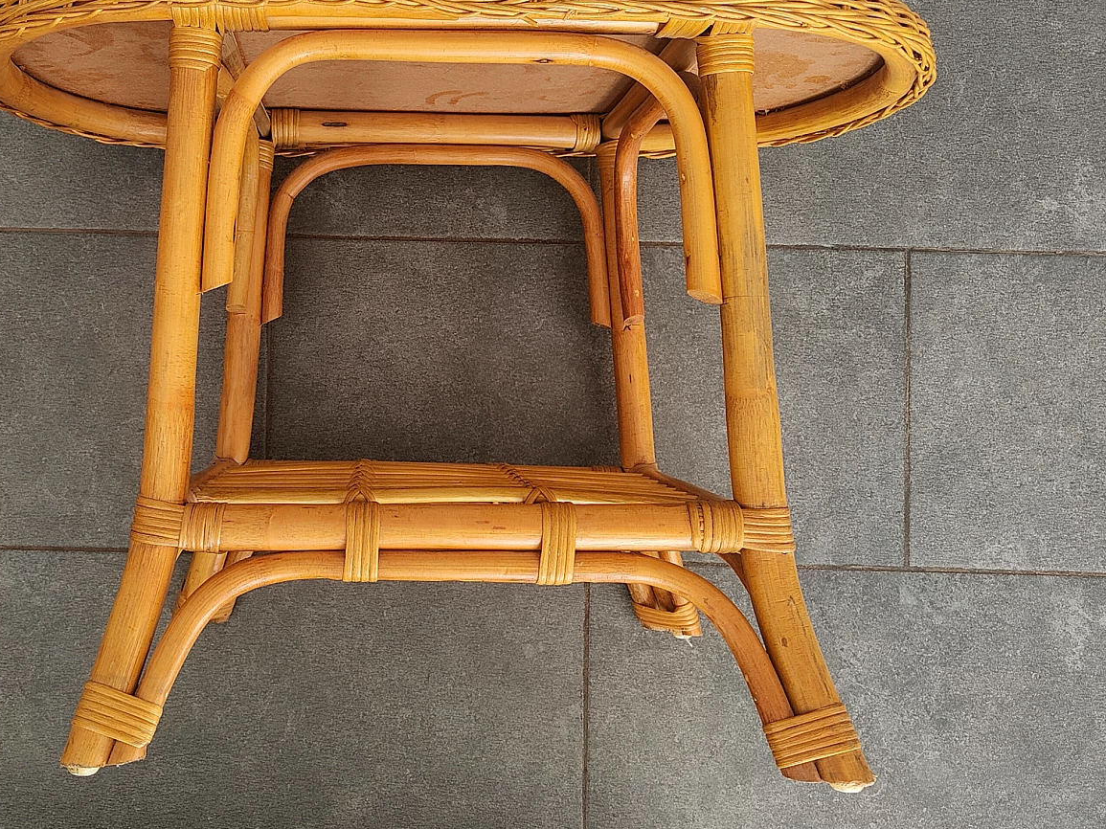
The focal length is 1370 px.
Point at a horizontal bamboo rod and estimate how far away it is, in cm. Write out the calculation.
Position in the image: (454, 527)
Edge pixels: (222, 527), (689, 527)
Size in the image = 689 - 222 = 467 px
Physical size: about 34.1 cm
Depth = focal length * physical size / size in the image = 1370 * 34.1 / 467 = 100.0 cm
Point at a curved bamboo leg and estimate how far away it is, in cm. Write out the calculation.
Position in the image: (759, 388)
Edge pixels: (711, 38), (826, 780)
Size in the image = sqrt((826 - 711)^2 + (780 - 38)^2) = 751 px
Physical size: about 57.0 cm
Depth = focal length * physical size / size in the image = 1370 * 57.0 / 751 = 104.0 cm
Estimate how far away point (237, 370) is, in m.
1.326
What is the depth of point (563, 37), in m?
1.028
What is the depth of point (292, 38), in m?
1.025
